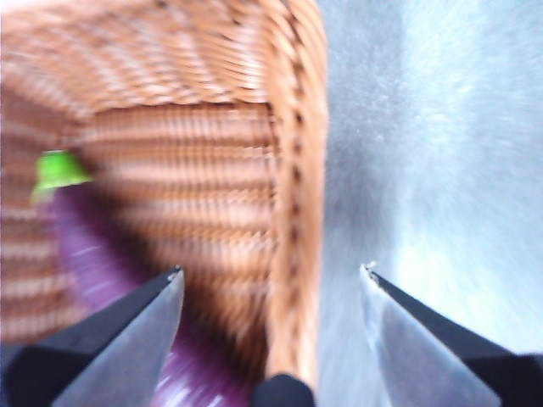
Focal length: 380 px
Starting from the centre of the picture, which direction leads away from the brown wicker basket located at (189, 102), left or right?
right
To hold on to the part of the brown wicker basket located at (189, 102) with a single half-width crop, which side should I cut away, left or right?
right
